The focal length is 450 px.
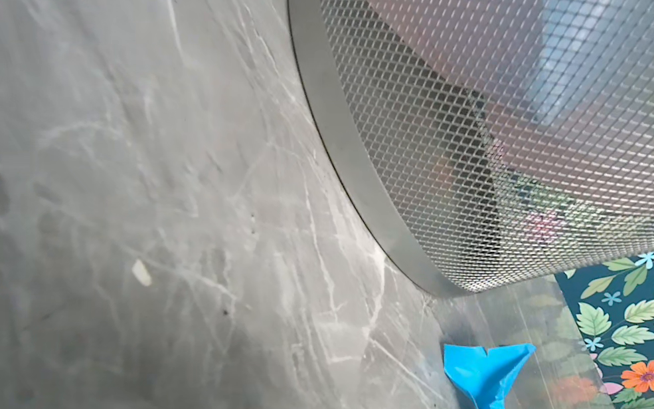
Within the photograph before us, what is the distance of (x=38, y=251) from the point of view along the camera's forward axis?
101mm

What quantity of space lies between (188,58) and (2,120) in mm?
59

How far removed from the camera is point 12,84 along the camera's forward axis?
4.34 inches

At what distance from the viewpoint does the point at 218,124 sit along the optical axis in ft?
0.51

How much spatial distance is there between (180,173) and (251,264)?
3.1cm

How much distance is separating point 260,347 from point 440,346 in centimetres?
12.3

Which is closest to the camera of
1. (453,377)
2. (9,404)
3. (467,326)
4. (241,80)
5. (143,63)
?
(9,404)

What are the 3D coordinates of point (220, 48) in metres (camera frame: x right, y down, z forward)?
(-0.034, -0.048, 0.168)

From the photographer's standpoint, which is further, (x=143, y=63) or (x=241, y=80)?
(x=241, y=80)

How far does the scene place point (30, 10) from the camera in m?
0.12

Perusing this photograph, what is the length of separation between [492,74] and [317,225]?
0.09 m

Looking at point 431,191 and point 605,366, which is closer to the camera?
point 431,191

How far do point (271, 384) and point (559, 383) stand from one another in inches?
15.51

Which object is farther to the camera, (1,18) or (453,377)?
(453,377)

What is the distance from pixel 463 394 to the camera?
0.23 meters

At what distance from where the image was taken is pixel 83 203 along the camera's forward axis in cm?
11.1

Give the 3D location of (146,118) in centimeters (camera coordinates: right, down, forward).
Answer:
(-4.6, -2.0, 13.3)

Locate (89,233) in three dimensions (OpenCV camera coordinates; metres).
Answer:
(-0.051, 0.007, 0.110)

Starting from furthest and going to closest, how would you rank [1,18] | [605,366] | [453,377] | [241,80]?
1. [605,366]
2. [453,377]
3. [241,80]
4. [1,18]

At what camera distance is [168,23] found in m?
0.15

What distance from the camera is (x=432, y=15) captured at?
0.585 ft

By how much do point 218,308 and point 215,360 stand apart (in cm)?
1.3

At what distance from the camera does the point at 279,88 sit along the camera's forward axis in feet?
0.61
